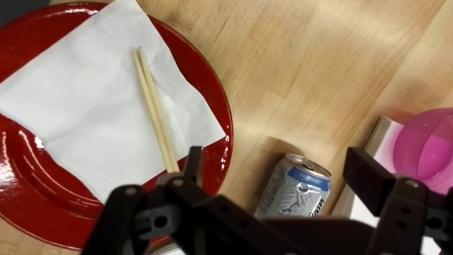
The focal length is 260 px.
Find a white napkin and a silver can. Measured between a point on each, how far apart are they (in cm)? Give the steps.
White napkin: at (71, 97), depth ≈ 25.5 cm
Silver can: at (296, 193), depth ≈ 26.6 cm
Difference in the image plane ≈ 24.4 cm
Depth difference = 26.6 - 25.5 = 1.1 cm
Total distance = √(difference in the image plane² + depth difference²) = √(24.4² + 1.1²) = 24.4 cm
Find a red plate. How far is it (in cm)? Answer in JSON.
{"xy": [51, 207], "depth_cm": 27.3}
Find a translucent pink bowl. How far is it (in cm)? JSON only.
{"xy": [423, 143], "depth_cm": 26.7}
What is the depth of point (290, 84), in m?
0.298
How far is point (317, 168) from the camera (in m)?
0.287
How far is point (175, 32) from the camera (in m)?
0.241
